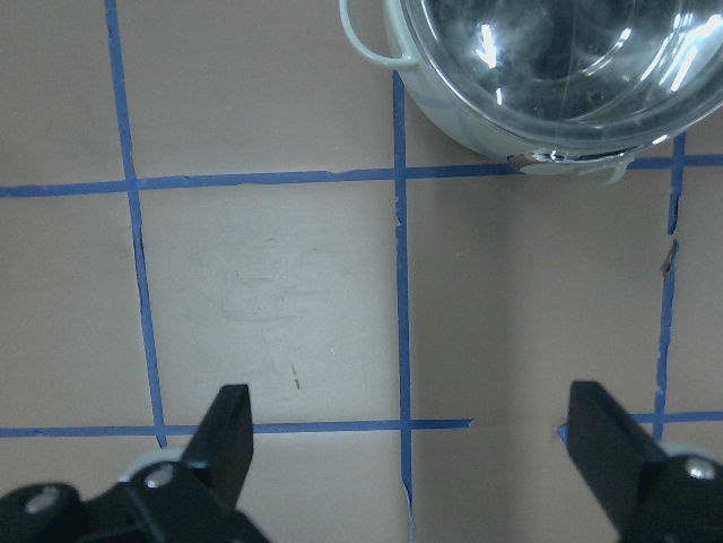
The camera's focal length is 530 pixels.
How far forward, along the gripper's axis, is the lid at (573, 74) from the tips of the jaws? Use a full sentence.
Ignoring sideways offset, the lid at (573, 74) is ahead of the fingertips along the tool axis by 27.0cm.
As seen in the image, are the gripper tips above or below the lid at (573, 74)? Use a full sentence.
In the image, the gripper tips are below the lid at (573, 74).
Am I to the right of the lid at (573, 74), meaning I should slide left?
No.
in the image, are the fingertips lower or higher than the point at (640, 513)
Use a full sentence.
The fingertips are higher in the image.
